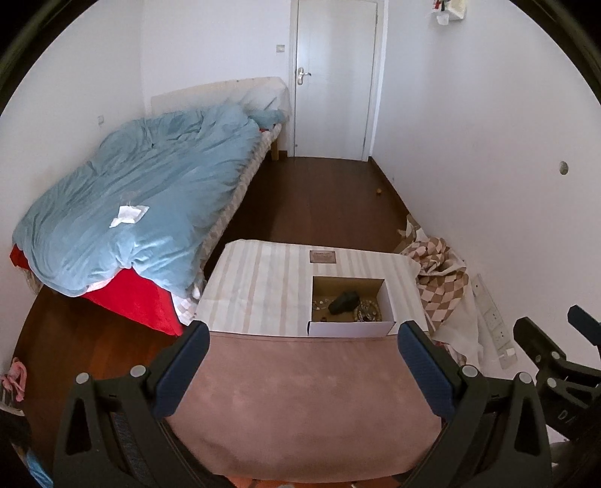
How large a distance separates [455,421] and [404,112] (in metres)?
2.01

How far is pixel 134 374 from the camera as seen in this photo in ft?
0.19

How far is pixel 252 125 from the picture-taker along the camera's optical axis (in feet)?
4.57

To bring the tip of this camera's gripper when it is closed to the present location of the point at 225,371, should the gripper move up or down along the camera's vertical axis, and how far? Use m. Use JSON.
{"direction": "down", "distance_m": 0.203}

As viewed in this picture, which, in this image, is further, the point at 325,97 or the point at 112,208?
the point at 325,97

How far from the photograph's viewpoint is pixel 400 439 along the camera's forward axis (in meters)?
0.30

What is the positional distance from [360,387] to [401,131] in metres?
1.87

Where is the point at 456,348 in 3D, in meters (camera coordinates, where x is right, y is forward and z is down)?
(0.582, 0.675, 0.353)

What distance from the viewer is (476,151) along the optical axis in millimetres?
768

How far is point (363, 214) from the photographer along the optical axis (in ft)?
5.44

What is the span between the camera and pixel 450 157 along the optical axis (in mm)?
988

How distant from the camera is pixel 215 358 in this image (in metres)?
0.43

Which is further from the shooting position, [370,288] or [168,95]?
[168,95]

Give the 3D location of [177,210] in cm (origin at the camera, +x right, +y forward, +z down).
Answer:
(-34.8, 56.6, -12.5)

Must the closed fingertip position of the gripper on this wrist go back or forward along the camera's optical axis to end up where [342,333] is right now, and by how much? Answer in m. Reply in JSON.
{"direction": "forward", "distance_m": 0.332}

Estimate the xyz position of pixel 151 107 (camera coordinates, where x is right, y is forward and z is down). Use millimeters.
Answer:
(-1726, 1806, -1692)

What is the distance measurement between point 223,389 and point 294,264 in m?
0.38

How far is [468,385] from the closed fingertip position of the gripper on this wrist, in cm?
9.6

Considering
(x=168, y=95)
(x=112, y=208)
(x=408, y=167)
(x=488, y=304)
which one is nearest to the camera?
(x=112, y=208)

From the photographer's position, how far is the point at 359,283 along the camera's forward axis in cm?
52.7

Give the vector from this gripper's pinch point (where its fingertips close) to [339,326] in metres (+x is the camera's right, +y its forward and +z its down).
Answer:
(0.073, 0.306, 0.106)

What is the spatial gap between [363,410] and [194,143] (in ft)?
5.03

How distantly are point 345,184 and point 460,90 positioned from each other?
134.1 cm

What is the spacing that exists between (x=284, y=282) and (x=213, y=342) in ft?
0.78

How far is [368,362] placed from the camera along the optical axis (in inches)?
17.17

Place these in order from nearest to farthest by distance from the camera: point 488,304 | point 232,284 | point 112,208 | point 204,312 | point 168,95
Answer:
point 204,312
point 232,284
point 112,208
point 488,304
point 168,95

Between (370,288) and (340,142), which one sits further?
(340,142)
